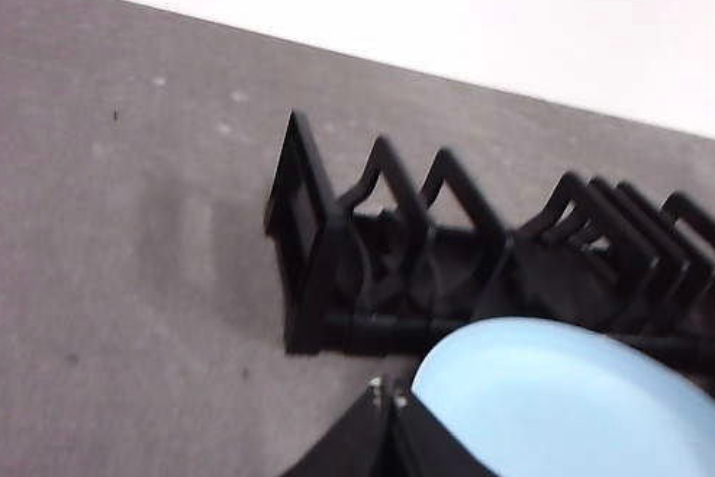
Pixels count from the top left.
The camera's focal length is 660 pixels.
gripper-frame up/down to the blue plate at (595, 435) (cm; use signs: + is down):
13.6
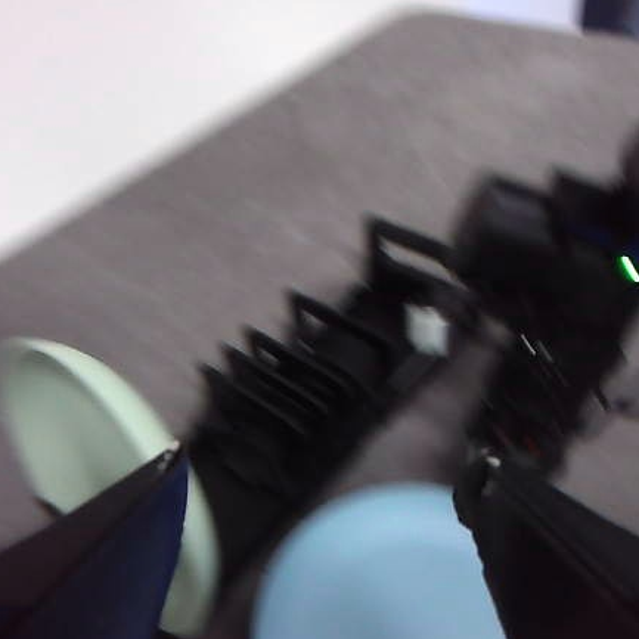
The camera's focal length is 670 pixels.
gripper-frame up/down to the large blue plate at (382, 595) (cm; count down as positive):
25.0
